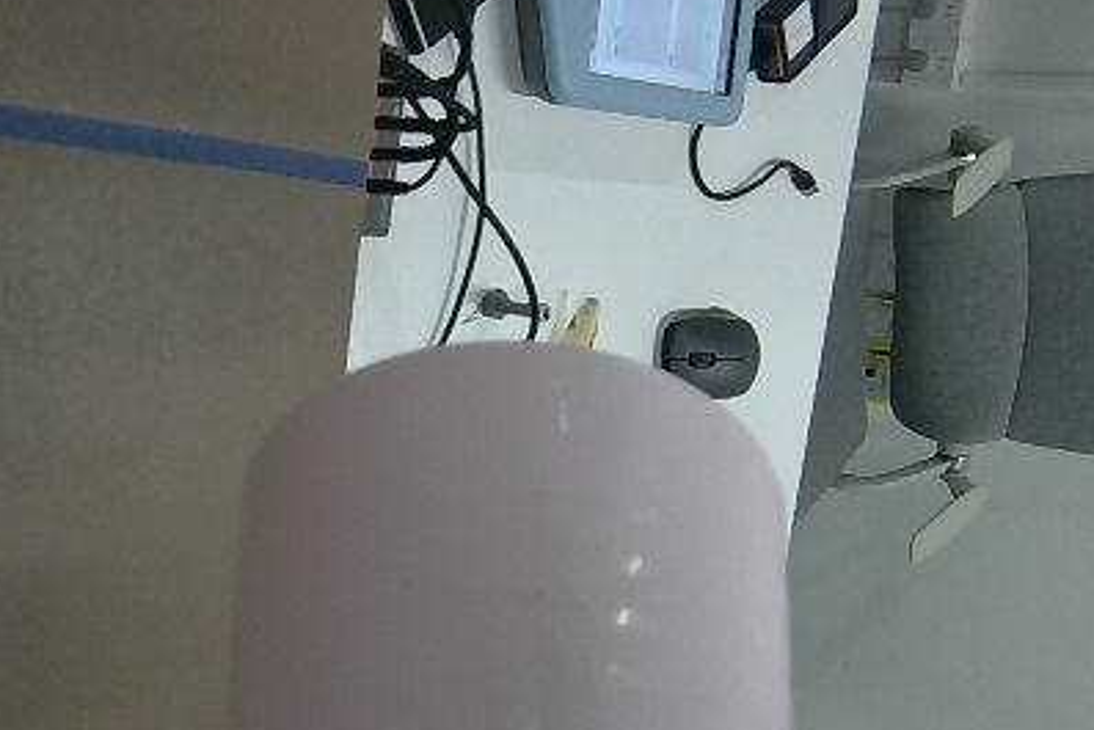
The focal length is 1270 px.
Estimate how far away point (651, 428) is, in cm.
14.6
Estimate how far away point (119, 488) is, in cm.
44.6
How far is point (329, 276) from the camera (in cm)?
49.8
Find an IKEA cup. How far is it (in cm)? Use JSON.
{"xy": [505, 703], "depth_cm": 13.1}
